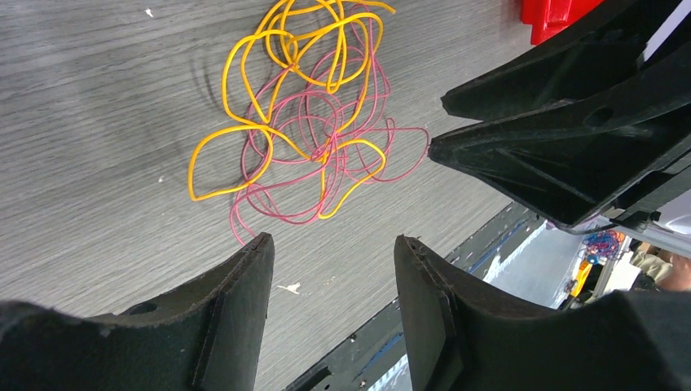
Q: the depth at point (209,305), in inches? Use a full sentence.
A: The distance between the lens and point (209,305) is 2.9 inches.
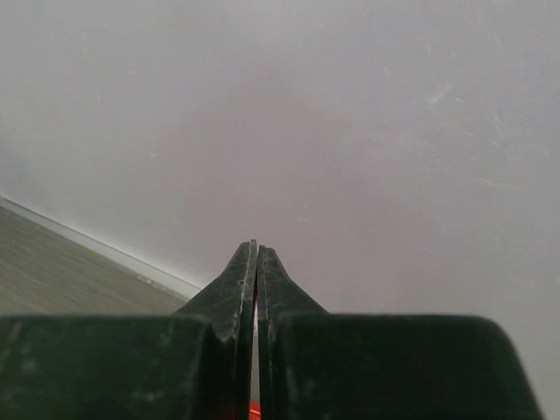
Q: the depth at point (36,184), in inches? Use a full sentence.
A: The distance between the lens and point (36,184) is 24.7 inches.
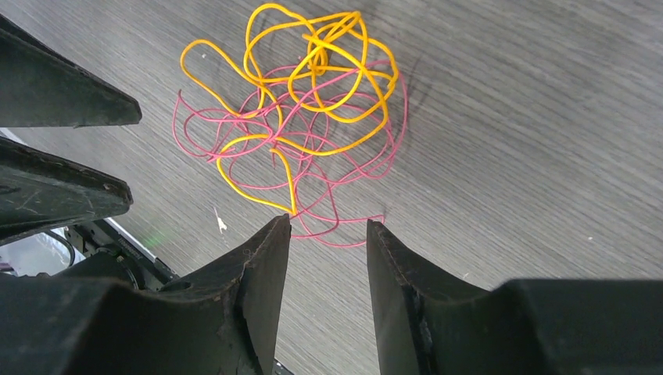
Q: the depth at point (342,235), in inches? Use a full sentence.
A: The distance between the lens and point (342,235) is 8.7 inches.
